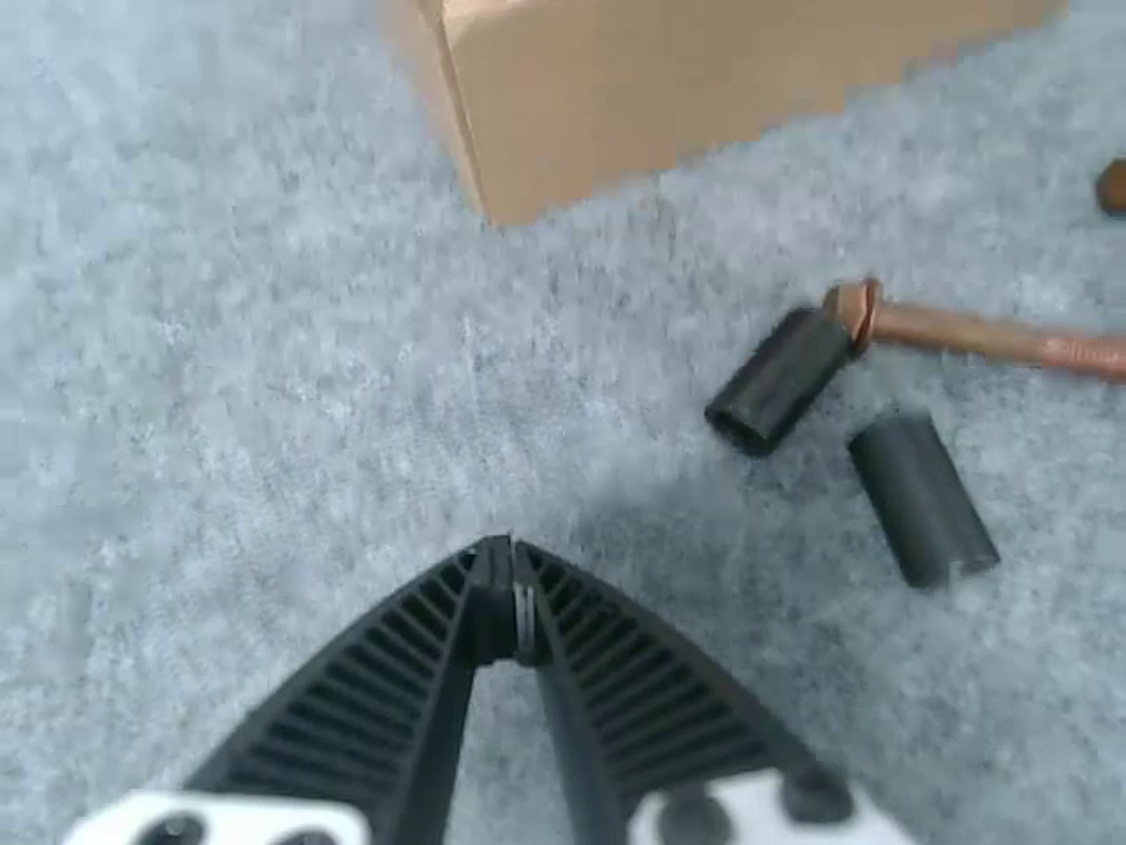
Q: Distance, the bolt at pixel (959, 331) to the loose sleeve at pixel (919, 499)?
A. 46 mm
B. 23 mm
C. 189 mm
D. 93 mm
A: A. 46 mm
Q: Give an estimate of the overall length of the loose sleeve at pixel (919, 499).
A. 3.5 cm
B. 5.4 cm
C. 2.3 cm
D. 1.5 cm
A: A. 3.5 cm
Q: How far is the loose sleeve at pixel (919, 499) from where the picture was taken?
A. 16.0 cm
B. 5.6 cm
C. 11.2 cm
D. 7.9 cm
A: A. 16.0 cm
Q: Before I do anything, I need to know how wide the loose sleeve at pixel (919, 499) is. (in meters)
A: 0.017 m.
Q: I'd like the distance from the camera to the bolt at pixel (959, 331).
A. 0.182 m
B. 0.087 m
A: A. 0.182 m
